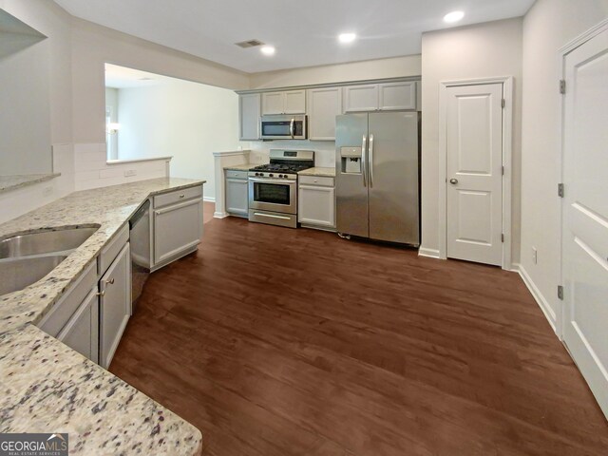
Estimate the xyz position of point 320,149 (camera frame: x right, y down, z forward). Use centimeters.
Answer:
(29, -138, 584)

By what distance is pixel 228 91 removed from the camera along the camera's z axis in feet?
22.7

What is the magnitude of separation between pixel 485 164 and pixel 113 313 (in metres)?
3.76

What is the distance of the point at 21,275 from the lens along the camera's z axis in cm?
162

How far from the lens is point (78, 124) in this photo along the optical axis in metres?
3.30

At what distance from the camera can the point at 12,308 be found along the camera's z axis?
1053 millimetres

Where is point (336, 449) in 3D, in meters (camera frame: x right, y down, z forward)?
(0.15, 1.02, 1.52)

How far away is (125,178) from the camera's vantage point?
12.5 feet

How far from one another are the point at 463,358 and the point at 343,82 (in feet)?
14.1

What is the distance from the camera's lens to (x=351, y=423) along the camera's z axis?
1.67 metres

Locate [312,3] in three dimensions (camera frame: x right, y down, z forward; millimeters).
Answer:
(75, -2082, 3066)

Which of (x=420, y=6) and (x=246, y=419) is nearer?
(x=246, y=419)

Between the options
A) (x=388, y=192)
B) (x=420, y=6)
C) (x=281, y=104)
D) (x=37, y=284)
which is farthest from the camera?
(x=281, y=104)

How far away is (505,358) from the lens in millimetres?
2174

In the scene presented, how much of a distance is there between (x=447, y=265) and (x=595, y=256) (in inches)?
79.5

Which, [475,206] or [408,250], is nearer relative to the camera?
[475,206]

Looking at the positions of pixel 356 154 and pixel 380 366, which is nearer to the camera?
pixel 380 366

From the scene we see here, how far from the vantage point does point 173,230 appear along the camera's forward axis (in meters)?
3.71

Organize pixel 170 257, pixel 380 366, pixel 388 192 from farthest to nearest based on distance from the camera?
pixel 388 192, pixel 170 257, pixel 380 366

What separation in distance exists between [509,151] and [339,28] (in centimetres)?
229

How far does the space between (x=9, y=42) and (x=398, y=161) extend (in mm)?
3944

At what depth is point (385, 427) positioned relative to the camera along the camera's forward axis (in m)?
1.64

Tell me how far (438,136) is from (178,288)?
10.8 feet
